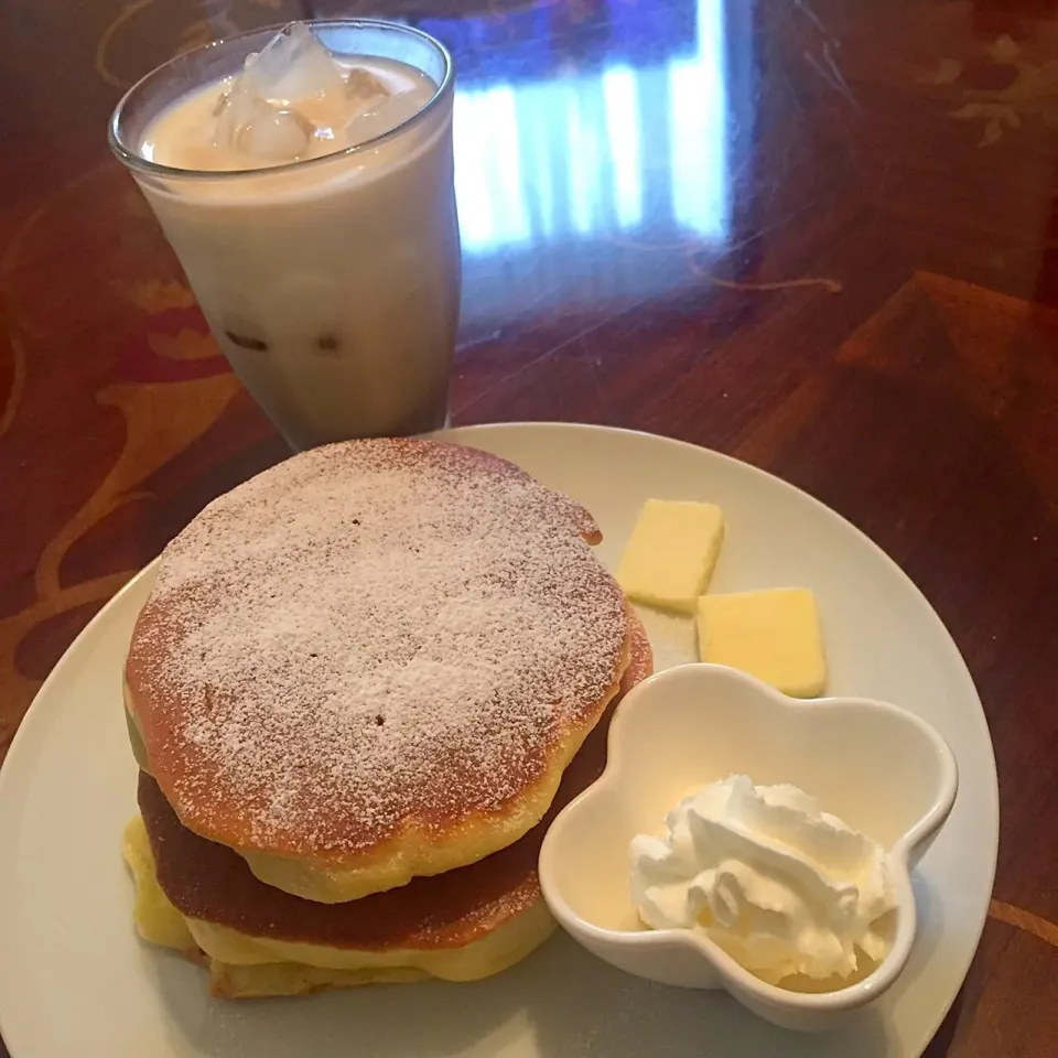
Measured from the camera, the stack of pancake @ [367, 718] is 0.35 m away.
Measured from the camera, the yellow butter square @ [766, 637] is 0.39 m away.
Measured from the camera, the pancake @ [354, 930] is 0.34 m away.
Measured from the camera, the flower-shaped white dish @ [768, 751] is 0.36 m away.
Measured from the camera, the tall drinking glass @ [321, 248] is 0.42 m away.
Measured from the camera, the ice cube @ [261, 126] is 0.41 m away.
